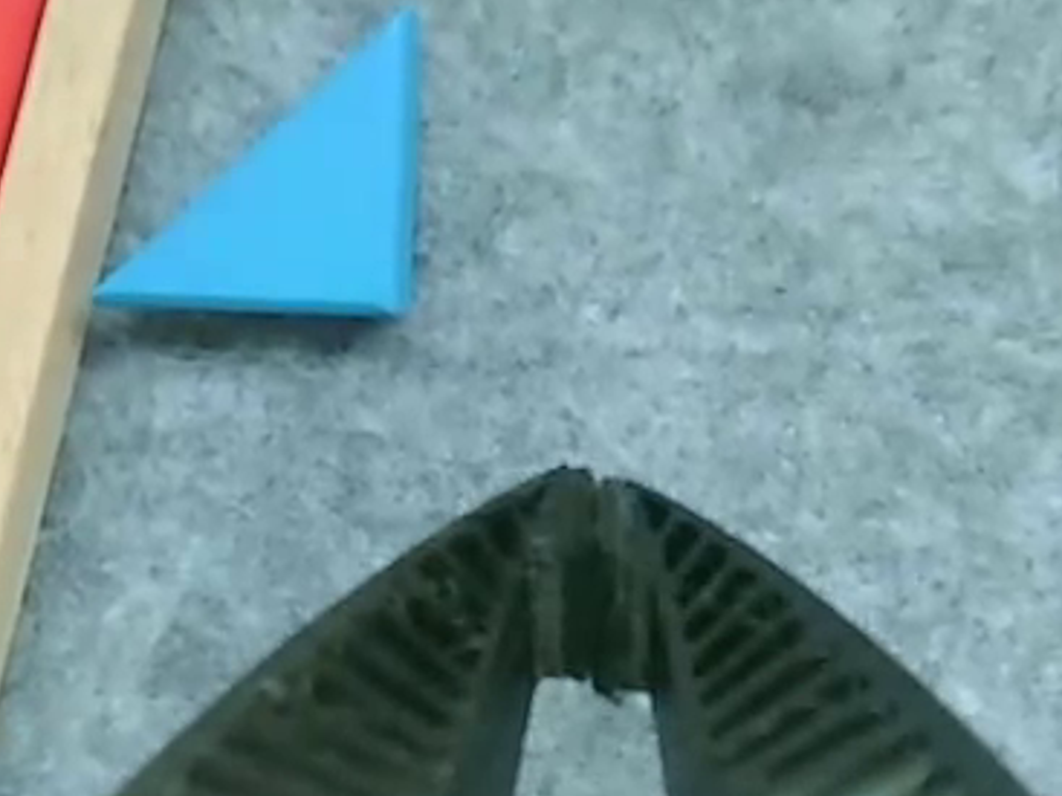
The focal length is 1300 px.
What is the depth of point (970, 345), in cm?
15.2
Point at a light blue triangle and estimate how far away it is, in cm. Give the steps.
Pixel: (305, 230)
Edges: (252, 152), (401, 314)
Size in pixels = √((401 - 252)² + (314 - 152)²) = 220 px
Physical size ≈ 2.5 cm
Depth = focal length · physical size / size in pixels = 1300 · 2.5 / 220 = 14.8 cm
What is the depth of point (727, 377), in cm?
15.1
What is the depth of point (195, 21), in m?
0.16
